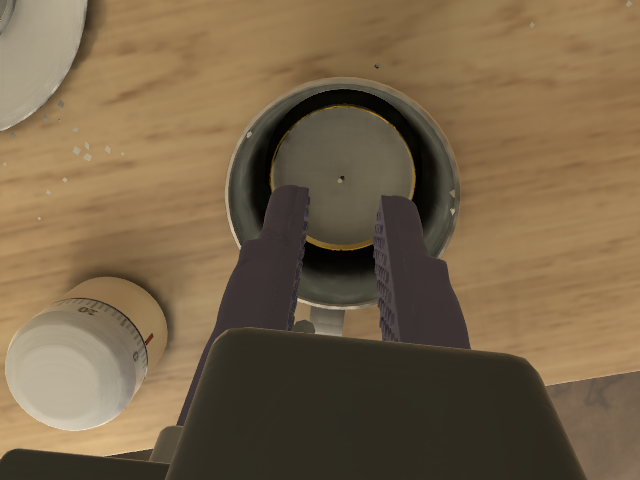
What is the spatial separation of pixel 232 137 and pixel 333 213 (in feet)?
0.234

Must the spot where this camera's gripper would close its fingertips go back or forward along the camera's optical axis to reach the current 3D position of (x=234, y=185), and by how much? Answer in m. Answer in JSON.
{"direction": "forward", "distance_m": 0.031}

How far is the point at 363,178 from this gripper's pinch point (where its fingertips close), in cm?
7.2

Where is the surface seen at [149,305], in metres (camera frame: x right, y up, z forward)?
(-0.092, -0.035, 0.286)

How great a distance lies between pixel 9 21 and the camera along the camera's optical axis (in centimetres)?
25.5

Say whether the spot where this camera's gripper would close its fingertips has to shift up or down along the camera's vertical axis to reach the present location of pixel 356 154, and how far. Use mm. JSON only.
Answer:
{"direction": "up", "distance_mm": 30}

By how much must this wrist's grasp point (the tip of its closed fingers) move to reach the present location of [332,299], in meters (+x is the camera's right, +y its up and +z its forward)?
(-0.002, -0.031, 0.041)

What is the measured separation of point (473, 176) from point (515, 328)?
0.089 metres

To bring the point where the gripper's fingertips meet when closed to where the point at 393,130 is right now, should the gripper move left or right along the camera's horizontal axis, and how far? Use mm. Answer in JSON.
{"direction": "right", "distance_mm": 25}

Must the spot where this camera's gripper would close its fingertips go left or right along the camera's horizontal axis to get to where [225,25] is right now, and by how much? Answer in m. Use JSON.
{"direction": "left", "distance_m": 0.053}

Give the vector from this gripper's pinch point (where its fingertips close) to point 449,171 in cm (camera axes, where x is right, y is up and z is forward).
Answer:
(4.0, 1.7, 2.5)

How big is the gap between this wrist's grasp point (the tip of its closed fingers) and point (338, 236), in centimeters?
7.6

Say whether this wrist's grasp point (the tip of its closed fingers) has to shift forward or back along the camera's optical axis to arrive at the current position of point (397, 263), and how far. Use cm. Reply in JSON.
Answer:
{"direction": "back", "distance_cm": 4.1}

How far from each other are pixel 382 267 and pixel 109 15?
0.203 metres

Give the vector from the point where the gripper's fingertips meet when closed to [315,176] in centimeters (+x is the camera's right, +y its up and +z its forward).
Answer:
(-0.9, 2.0, 6.9)

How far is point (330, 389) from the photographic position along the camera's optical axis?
0.044 metres

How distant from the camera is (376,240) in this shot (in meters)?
0.157

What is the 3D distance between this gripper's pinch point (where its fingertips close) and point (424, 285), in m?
0.055

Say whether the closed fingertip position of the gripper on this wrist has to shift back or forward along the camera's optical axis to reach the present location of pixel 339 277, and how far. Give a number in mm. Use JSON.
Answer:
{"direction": "forward", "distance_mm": 65}

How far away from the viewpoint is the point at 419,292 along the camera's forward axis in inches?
4.56
